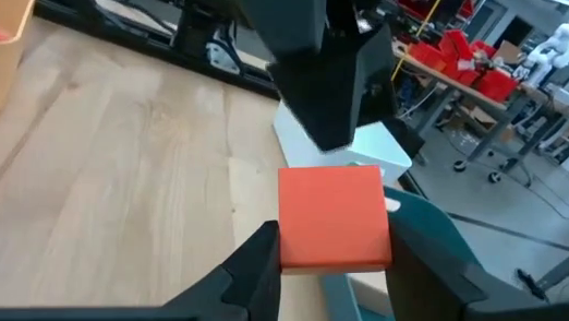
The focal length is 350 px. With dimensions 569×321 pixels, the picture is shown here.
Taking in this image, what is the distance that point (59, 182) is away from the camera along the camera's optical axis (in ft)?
0.933

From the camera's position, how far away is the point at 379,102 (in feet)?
0.652

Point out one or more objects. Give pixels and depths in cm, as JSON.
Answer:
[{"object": "orange block", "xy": [336, 218], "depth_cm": 9.6}]

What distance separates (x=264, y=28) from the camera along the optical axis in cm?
9.9

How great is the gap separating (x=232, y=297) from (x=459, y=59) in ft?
9.724

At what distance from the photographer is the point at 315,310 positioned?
295 millimetres

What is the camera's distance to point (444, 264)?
7.2 cm

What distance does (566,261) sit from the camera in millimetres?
2253

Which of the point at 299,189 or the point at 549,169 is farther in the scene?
the point at 549,169

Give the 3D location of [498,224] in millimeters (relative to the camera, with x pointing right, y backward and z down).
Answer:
(1810, -2901, 538)

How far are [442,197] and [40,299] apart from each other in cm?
299.8

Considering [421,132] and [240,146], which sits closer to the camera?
[240,146]

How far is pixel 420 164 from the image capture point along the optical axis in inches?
125.21

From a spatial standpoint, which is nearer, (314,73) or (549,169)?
(314,73)

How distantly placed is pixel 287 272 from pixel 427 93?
3.636 metres

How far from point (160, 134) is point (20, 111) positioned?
0.126m

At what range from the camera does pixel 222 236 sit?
1.036ft

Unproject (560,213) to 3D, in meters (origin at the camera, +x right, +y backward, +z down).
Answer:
(3.050, -3.766, 0.582)
